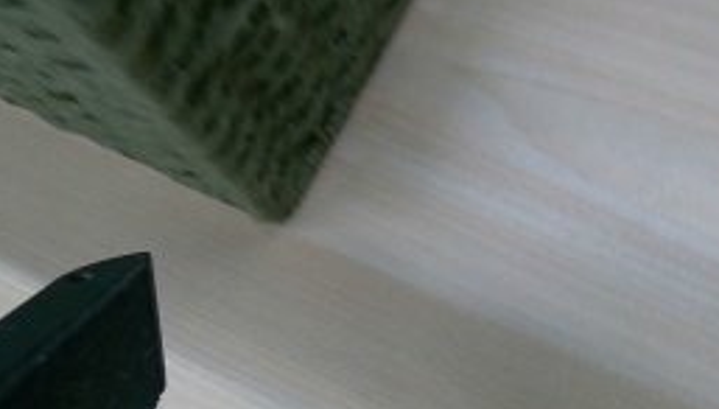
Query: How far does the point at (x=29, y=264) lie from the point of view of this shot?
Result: 19.8 cm
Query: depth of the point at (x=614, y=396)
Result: 14.9 cm
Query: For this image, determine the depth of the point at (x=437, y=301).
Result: 16.6 cm
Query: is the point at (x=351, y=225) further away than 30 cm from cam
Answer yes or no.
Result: No
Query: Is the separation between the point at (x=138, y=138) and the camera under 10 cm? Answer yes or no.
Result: No
